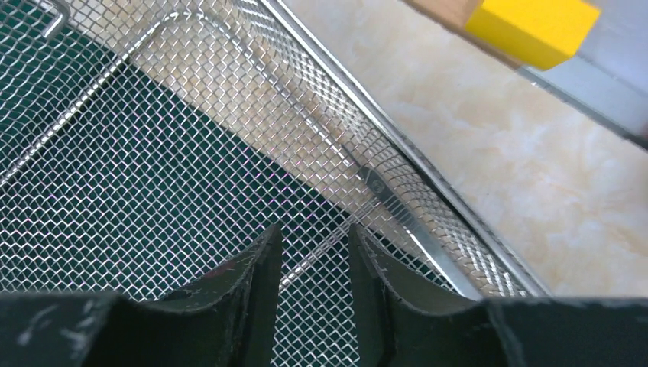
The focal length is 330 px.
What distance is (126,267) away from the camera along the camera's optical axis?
194mm

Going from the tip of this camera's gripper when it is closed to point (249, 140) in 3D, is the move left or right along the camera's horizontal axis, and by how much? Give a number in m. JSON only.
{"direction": "left", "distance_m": 0.038}

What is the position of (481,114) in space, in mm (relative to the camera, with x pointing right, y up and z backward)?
(85, 39, -177)

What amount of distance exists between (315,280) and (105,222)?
0.129 metres

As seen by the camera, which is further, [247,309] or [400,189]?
[400,189]

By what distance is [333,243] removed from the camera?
18.5 centimetres

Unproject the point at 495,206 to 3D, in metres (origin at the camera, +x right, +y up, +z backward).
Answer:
(0.093, -0.011, -0.178)

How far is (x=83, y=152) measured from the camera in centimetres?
19.1

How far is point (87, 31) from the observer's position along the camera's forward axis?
19.0 cm

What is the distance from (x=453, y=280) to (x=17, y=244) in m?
0.254

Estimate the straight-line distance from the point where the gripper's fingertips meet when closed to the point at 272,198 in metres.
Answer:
0.047

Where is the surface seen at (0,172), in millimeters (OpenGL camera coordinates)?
(-193, 8, -194)

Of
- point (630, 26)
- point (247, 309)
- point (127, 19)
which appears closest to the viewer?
point (247, 309)

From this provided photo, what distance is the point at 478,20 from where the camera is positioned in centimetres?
16.6

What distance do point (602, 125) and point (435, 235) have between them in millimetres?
106

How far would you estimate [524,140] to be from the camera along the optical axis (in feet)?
0.579

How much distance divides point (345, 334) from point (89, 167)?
0.584 feet

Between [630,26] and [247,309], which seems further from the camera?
[630,26]

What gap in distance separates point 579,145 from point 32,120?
309mm

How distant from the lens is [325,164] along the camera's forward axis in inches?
7.24

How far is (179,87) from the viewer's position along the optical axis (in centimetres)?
18.7

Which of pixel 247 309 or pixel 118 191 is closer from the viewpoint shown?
pixel 247 309

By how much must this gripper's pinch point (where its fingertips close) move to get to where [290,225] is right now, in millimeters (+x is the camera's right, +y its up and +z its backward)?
(-15, -2, -38)

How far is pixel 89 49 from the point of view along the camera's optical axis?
0.190m

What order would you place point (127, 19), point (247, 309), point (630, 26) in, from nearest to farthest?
point (247, 309) < point (630, 26) < point (127, 19)

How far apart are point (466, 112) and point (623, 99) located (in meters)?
0.098

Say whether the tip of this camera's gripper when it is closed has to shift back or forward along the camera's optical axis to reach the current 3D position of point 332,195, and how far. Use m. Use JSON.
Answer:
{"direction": "forward", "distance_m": 0.035}
